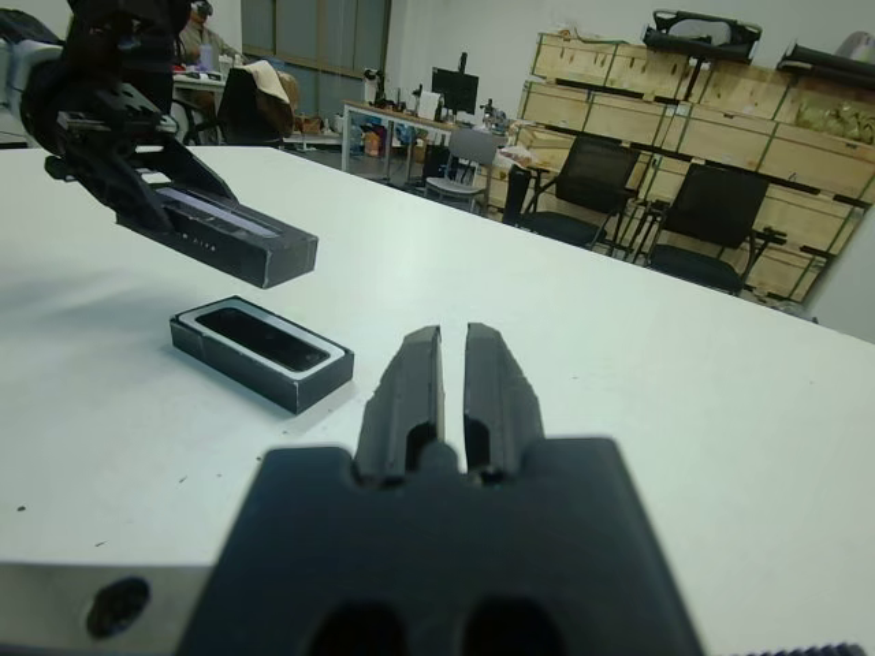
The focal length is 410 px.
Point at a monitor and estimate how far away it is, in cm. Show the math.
Position in the image: (457, 85)
Endpoints: (432, 88), (476, 94)
Size in pixels = √((476 − 432)² + (94 − 88)²) = 44 px
True size ≈ 43.7 cm
Distance from the camera = focal length × true size ÷ size in pixels = 410 × 43.7 ÷ 44 = 407.2 cm
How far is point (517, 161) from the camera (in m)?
2.95
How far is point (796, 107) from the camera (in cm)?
209.4
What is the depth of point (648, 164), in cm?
258.5
